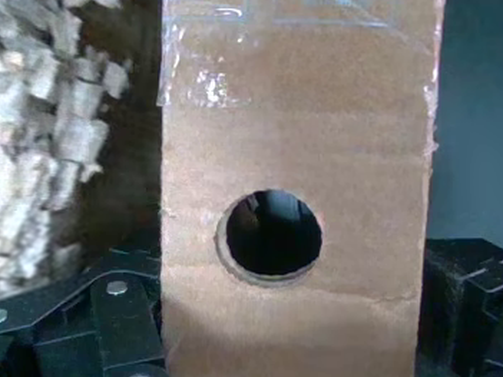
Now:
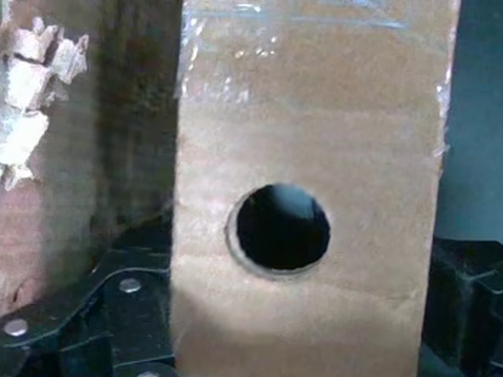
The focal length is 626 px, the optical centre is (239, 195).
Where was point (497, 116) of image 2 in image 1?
[472, 105]
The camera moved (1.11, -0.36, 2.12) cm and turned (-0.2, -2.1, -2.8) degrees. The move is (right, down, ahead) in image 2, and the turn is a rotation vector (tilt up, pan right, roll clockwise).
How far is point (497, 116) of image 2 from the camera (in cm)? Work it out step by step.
In image 1: (472, 105)
Lens distortion: small
Without the rotation = (472, 105) rotated by (0.2, 2.1, 2.8) degrees = (503, 114)
Parallax in x = 503 - 497 = 6 px, too small to triangulate
Estimated depth ≈ 28.8 cm
